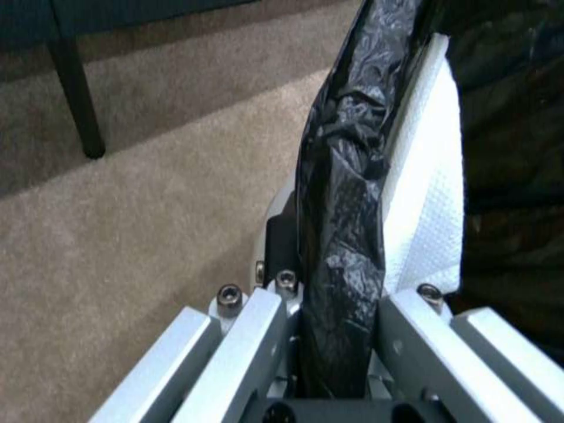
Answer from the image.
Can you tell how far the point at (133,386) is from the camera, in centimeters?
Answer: 6.3cm.
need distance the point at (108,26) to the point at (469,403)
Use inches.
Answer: 12.8in.
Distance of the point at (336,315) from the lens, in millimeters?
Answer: 91mm.
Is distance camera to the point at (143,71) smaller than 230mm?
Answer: No.
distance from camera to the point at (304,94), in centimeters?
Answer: 62.0cm.
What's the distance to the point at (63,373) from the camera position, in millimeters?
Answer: 331mm.
